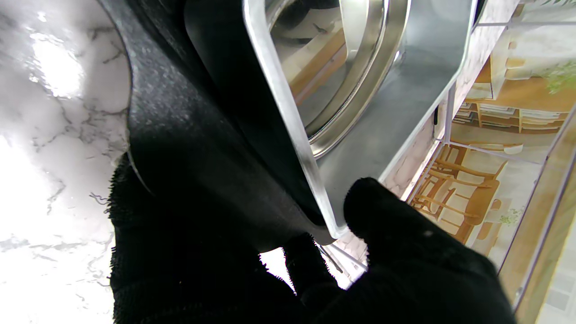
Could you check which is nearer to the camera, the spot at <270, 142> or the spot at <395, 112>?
The spot at <270, 142>
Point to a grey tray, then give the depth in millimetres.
<378, 149>, 194 mm
